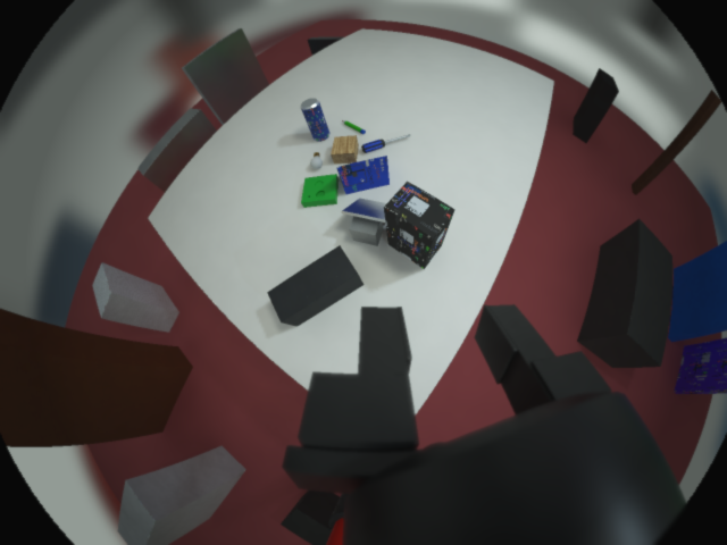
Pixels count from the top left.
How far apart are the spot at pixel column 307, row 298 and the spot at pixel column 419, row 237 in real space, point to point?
roughly 8.7 in
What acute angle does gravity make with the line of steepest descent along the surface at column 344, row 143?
roughly 90°
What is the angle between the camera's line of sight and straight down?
roughly 19°
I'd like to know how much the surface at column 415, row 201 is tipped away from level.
roughly 0°
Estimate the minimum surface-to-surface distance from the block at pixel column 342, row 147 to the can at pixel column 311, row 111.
roughly 2.0 in
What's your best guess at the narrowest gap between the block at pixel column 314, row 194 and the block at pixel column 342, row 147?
roughly 2.1 in
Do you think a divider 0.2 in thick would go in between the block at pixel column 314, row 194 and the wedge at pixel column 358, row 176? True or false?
true
